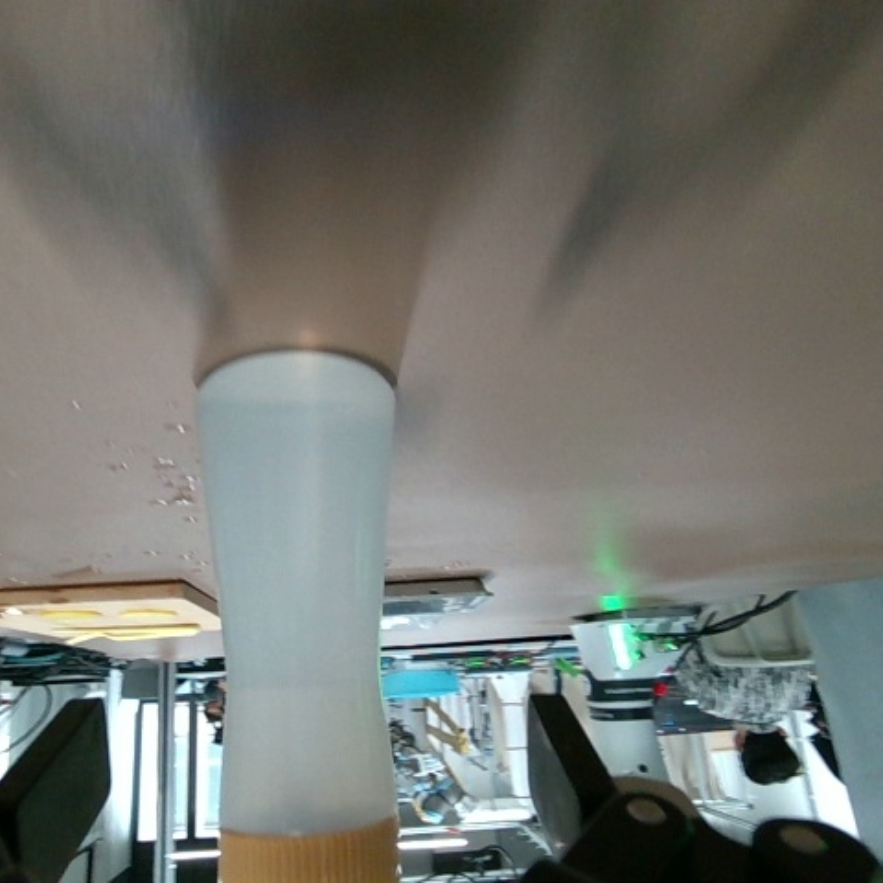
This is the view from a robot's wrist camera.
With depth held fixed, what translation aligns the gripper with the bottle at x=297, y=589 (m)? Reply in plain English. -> To center the bottle at x=297, y=589 on the tool axis, the gripper moves 0.009 m left and 0.012 m up.
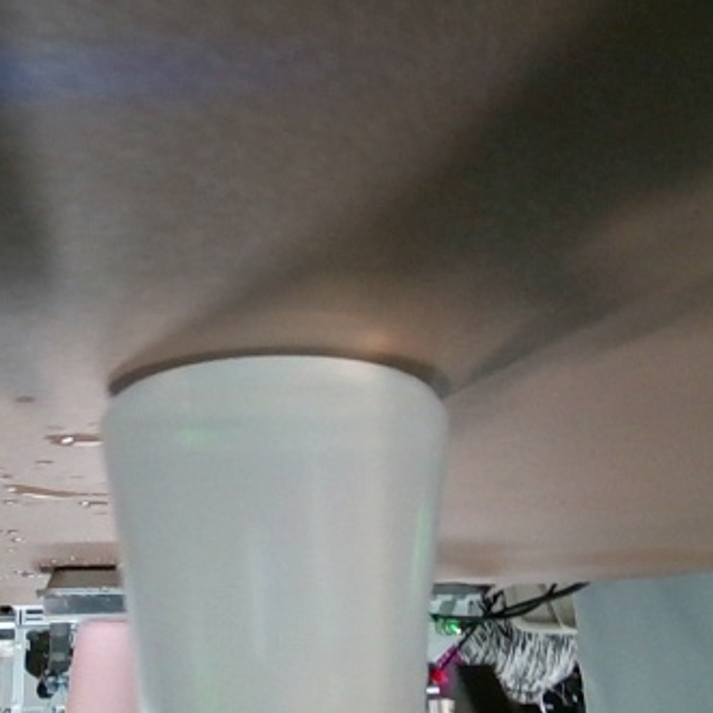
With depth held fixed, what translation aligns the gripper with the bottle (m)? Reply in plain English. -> To center the bottle on the tool axis, the gripper moves 0.010 m right and 0.025 m up.
